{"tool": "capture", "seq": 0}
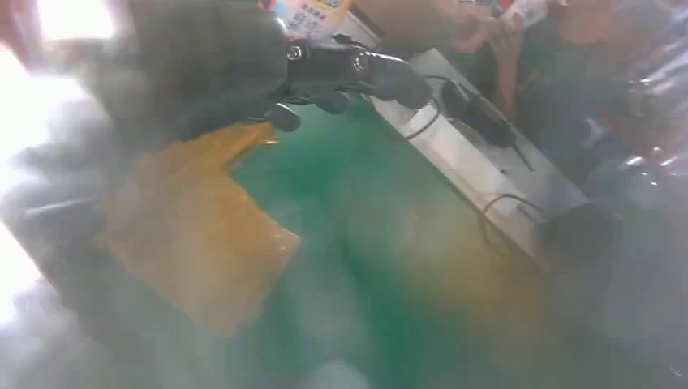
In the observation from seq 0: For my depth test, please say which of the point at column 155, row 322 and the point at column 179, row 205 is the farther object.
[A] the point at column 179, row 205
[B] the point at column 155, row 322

[A]

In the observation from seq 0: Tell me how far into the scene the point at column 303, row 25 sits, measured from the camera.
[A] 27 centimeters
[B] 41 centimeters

[B]

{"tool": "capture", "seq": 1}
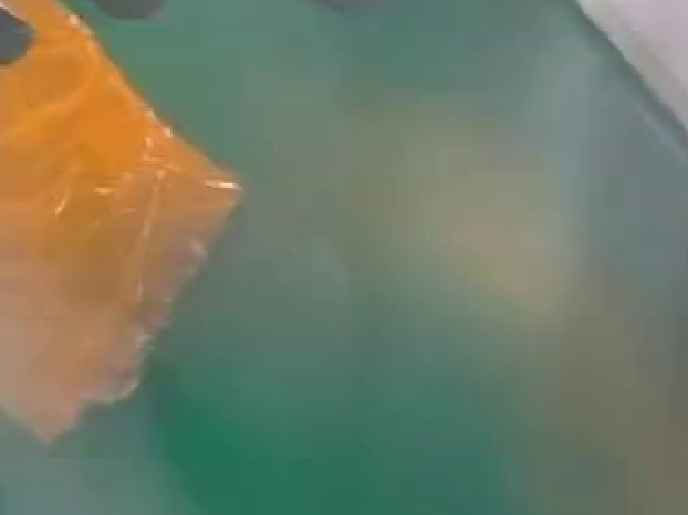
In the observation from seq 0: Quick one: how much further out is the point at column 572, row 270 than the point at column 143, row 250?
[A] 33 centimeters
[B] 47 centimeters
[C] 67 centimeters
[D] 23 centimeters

[A]

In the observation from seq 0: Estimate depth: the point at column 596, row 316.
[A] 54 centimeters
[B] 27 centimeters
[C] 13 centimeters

[A]

